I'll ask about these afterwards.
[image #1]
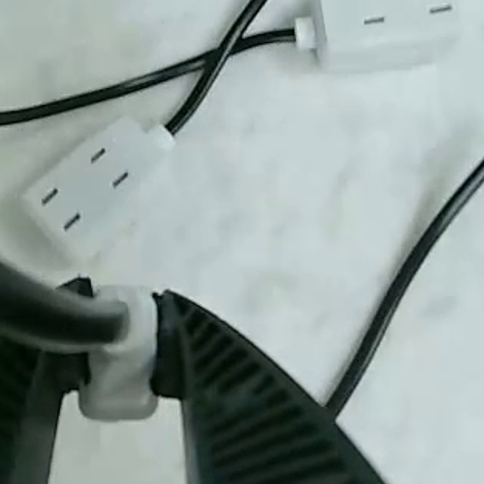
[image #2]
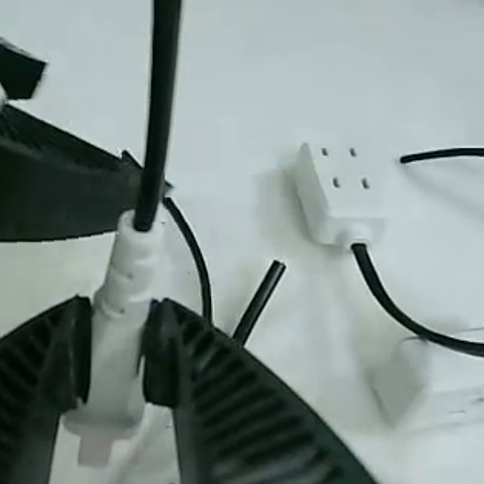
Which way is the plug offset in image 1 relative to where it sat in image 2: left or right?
Left.

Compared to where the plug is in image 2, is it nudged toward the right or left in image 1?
Left.

